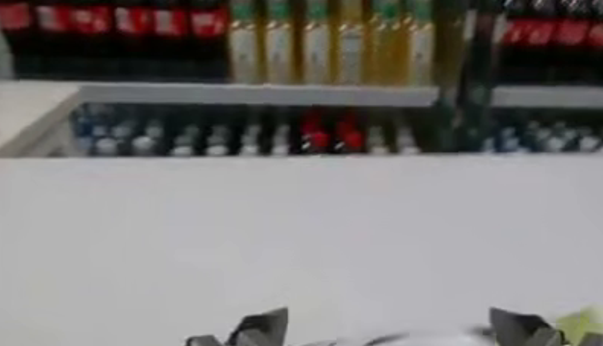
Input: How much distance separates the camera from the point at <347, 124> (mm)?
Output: About 1191 mm
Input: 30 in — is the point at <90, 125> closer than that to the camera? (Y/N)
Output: N
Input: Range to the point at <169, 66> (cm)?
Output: About 104.6 cm
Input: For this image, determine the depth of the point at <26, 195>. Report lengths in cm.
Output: About 49.5 cm
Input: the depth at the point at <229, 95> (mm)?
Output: About 1041 mm
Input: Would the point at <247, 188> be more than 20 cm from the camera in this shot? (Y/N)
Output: Y
